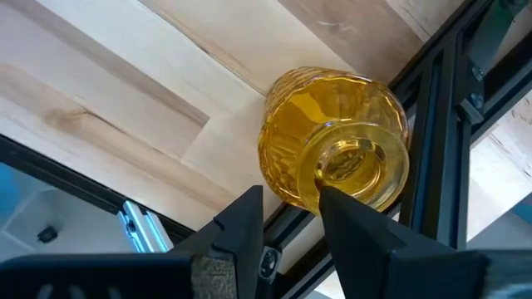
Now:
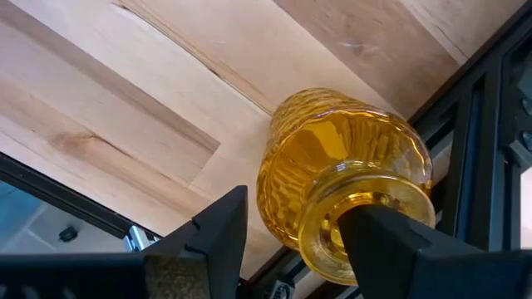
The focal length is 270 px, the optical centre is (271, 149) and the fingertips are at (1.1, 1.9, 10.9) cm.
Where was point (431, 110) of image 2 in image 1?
[400, 82]
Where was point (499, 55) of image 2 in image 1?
[456, 30]
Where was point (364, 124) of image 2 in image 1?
[343, 87]
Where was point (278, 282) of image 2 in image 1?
[266, 248]
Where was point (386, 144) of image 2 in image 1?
[364, 103]
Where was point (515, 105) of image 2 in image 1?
[466, 72]
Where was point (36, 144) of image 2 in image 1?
[30, 121]
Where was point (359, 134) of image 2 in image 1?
[339, 97]
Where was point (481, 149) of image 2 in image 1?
[439, 111]
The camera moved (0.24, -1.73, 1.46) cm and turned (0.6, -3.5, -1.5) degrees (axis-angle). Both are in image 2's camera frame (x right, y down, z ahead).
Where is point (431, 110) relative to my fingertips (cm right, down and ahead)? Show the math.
Match in image 1: (400, 82)
Lens distortion: small
With the camera's turn undone = (400, 82) rotated by (-0.6, 3.5, 1.5) degrees = (422, 87)
Disparity in y = 87 - 110 = -23 px
Pixels from centre = 87 - 149 = -62 px
Depth = (focal length × move down - pixels from centre × move ahead) / disparity = (270 × (-1.73) - (-62) × 1.46) / (-23) = (-467.1 - (-90.52)) / (-23) = -376.58 / (-23) = 16.4 cm
Right of the camera = (x - centre x) × depth / focal length = (431 - 271) × 16.4 / 270 = 9.7 cm
Down from the camera = (y - centre y) × depth / focal length = (110 - 149) × 16.4 / 270 = -2.4 cm
Offset = (right, down, depth) - fingertips = (9.7, -2.4, 16.4) - (1.1, 1.9, 10.9) = (8.6, -4.3, 5.5) cm
Between the fingers? no
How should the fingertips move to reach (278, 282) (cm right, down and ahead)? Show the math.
Match in image 1: (266, 248)
Lens distortion: small
With the camera's turn undone = (266, 248) rotated by (-0.6, 3.5, 1.5) degrees = (280, 251)
Disparity in y = 251 - 282 = -31 px
Pixels from centre = 251 - 149 = 102 px
Depth = (focal length × move down - pixels from centre × move ahead) / disparity = (270 × (-1.73) - 102 × 1.46) / (-31) = (-467.1 - 148.92) / (-31) = -616.02 / (-31) = 19.9 cm
Right of the camera = (x - centre x) × depth / focal length = (278 - 271) × 19.9 / 270 = 0.5 cm
Down from the camera = (y - centre y) × depth / focal length = (282 - 149) × 19.9 / 270 = 9.8 cm
Offset = (right, down, depth) - fingertips = (0.5, 9.8, 19.9) - (1.1, 1.9, 10.9) = (-0.6, 7.9, 9.0) cm
Between the fingers? no
